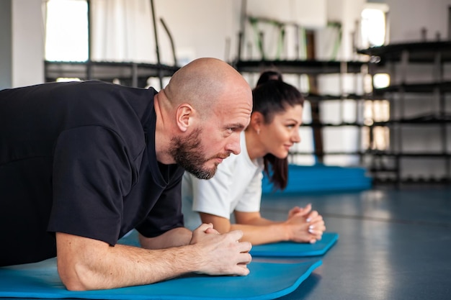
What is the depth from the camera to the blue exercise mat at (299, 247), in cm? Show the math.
Edges: (251, 255), (337, 239)
Actual size parallel to the image plane ≈ 37.8 cm
Size in the image = √((337 − 251)² + (255 − 239)²) = 87 px
Focal length ≈ 620 px
Distance = focal length × actual size / size in the image = 620 × 37.8 / 87 = 269.4 cm
